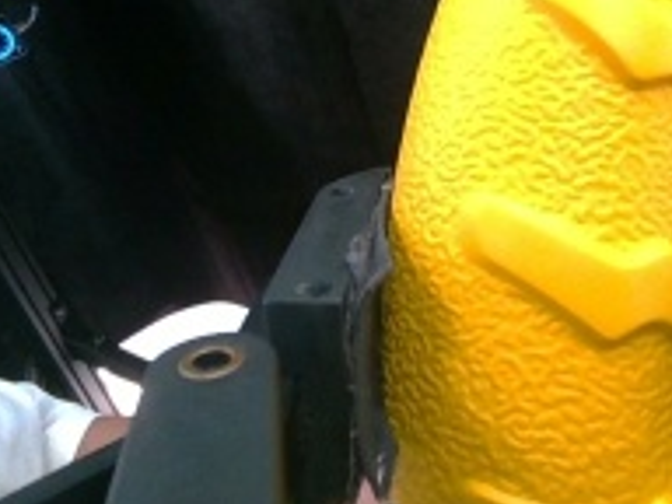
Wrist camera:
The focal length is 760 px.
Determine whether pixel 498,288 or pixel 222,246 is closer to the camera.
pixel 498,288
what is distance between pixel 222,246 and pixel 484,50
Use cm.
140.2
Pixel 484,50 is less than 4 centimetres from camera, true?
no
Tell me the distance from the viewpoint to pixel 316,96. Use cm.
122.5
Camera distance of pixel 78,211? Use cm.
144.5
